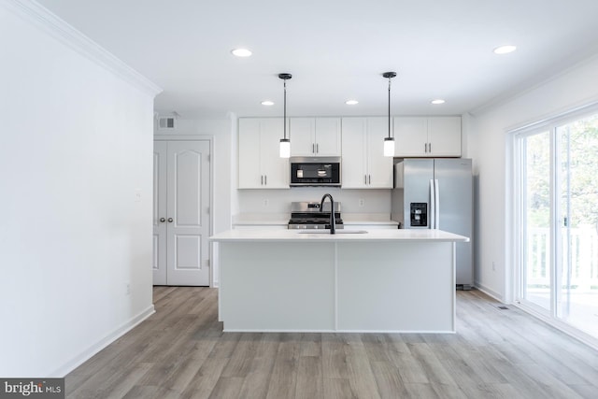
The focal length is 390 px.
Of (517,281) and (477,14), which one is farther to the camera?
(517,281)

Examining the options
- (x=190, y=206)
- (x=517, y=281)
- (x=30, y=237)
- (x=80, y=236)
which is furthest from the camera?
(x=190, y=206)

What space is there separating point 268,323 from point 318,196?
2.67m

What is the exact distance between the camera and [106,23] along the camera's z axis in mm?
2564

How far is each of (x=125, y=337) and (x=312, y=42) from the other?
9.37 feet

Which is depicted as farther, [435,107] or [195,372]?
[435,107]

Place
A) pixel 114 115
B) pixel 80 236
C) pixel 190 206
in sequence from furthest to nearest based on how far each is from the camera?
pixel 190 206 → pixel 114 115 → pixel 80 236

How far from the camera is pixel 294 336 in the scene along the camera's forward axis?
3.34 meters

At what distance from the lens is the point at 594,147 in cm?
320

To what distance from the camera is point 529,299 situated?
4.16m

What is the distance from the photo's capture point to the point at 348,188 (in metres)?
5.58

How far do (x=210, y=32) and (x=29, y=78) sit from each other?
115 cm

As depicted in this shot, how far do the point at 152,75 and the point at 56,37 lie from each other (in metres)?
1.10

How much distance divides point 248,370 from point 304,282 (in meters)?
0.96

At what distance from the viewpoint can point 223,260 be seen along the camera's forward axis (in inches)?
136

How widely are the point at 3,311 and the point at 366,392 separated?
6.93ft

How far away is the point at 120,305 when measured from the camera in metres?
3.40

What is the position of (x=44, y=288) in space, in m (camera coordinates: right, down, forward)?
(-1.60, 0.56, 2.44)

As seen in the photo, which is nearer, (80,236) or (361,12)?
(361,12)

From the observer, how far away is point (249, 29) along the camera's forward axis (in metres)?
2.65

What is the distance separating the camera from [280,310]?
136 inches

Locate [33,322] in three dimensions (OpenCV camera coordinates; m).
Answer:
(-1.60, 0.74, 2.35)

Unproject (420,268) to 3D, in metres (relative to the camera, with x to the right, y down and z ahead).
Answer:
(1.06, 0.60, 3.41)
